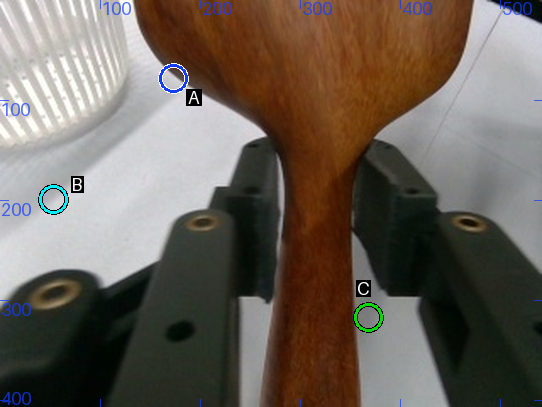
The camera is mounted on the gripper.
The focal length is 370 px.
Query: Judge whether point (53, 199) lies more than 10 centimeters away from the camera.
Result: yes
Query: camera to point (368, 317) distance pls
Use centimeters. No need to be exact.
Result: 19 centimeters
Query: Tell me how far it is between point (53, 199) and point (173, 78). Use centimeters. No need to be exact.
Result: 12 centimeters
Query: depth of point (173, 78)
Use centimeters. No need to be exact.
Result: 26 centimeters
